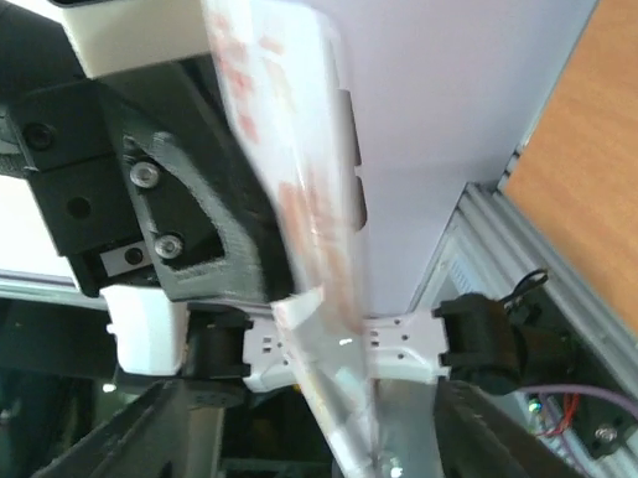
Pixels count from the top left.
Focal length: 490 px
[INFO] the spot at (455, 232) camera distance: 776mm
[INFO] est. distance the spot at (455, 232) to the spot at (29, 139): 711mm
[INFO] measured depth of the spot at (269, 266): 83mm
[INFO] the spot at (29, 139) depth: 129mm
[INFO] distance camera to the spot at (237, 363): 481mm
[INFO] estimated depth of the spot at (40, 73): 190mm
